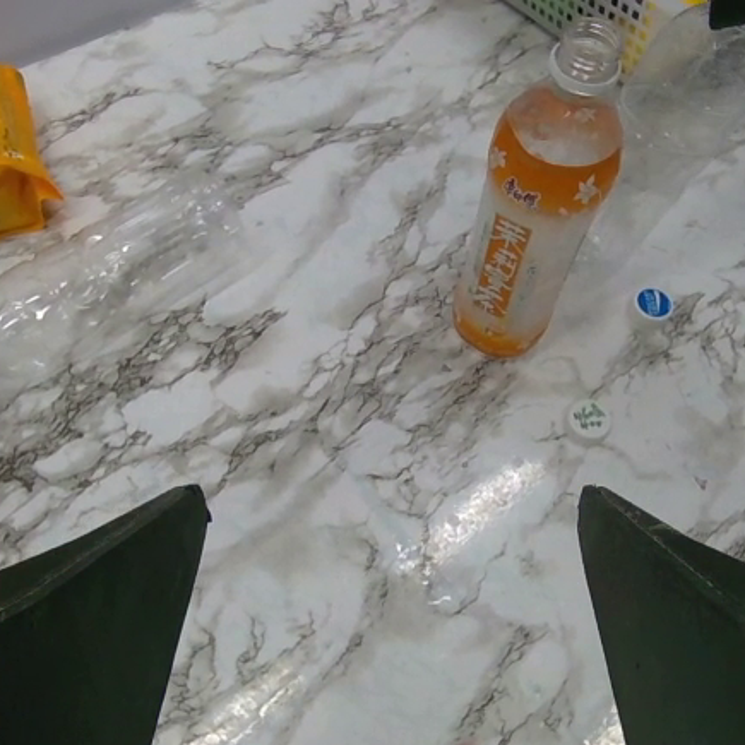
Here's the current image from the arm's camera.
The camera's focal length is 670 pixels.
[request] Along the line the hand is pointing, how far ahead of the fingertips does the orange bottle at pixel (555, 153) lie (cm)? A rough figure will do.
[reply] 21
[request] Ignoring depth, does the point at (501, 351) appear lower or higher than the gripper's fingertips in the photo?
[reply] higher
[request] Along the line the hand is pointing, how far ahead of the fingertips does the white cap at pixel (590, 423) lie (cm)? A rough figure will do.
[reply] 20
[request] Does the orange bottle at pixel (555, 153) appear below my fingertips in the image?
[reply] no
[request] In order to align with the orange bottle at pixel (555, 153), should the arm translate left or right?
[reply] right
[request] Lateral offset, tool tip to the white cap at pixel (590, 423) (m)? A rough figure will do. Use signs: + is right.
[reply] +0.12
